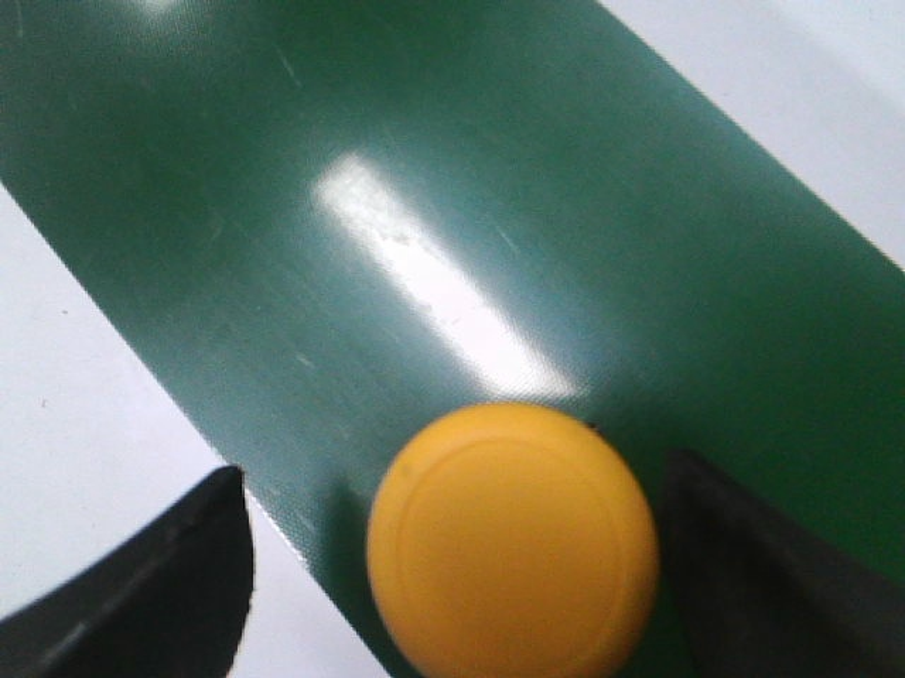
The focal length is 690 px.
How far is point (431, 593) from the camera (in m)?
0.104
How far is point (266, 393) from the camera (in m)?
0.164
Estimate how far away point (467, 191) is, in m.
0.165
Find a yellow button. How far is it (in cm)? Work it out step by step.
Position in the image: (514, 537)
Endpoints: (368, 540), (655, 540)
Apparent size = 655 - 368 = 287 px
Actual size ≈ 4.4 cm
Distance from the camera = focal length · actual size / apparent size = 690 · 4.4 / 287 = 10.6 cm
